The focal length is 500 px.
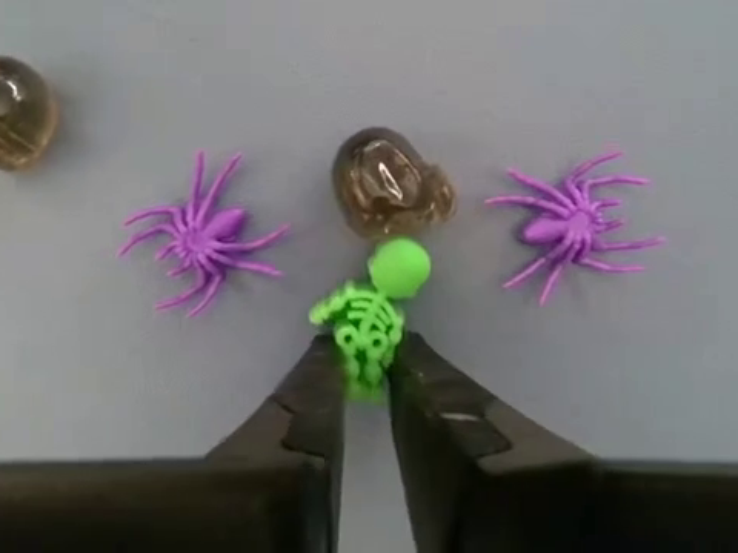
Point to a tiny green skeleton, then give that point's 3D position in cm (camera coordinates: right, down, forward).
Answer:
(374, 307), at (0.1, 0.6, 9.6)

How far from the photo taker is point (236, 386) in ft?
0.346

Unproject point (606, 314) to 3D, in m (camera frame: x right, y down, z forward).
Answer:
(0.049, 0.008, 0.110)

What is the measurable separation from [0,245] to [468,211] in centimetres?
9.8

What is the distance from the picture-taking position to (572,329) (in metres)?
0.110

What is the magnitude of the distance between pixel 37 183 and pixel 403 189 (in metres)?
0.075

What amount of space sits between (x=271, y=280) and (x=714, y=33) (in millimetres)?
102

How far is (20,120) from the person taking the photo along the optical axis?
8.8 centimetres

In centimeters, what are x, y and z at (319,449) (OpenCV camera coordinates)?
(-0.6, 2.1, 6.0)

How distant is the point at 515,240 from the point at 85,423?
10.0 cm

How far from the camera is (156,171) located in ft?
0.327

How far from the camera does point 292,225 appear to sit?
0.338 ft

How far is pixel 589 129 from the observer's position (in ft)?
0.349

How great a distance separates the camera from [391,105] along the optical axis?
103 millimetres

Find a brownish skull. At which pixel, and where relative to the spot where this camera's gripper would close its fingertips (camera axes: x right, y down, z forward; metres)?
(394, 182), offset (0.004, -0.036, -0.018)

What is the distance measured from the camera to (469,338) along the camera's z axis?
0.355 ft
